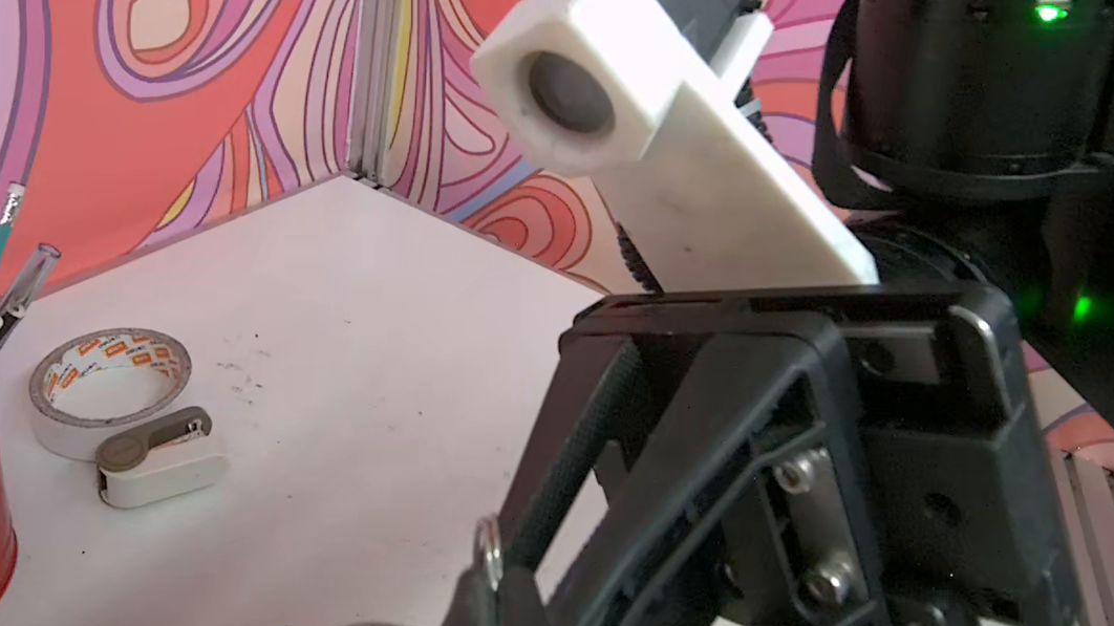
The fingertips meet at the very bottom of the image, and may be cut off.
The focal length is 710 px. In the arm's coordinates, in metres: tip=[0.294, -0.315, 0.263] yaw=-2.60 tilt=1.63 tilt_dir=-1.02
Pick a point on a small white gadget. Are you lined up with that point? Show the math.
Small white gadget: at (158, 463)
Where the gripper would land if lowered vertically: below the picture
Error right in the picture ≈ -0.145 m
Error up in the picture ≈ 0.244 m
Picture right, in the arm's axes = (cos(yaw), sin(yaw)) = (cos(-2.60), sin(-2.60)) = (-0.857, -0.516)
Picture up, in the arm's axes = (-sin(yaw), cos(yaw)) = (0.516, -0.857)
Move = error right × picture right + error up × picture up = -0.145 × (-0.857, -0.516) + 0.244 × (0.516, -0.857) = (0.250, -0.134) m
Target = tip + move = (0.294, -0.315) + (0.250, -0.134) = (0.544, -0.449) m
Distance to move = √(0.250² + (-0.134)²) = 0.284 m
Lined up (within 0.02 m)? 0.284 ≥ 0.02, so no
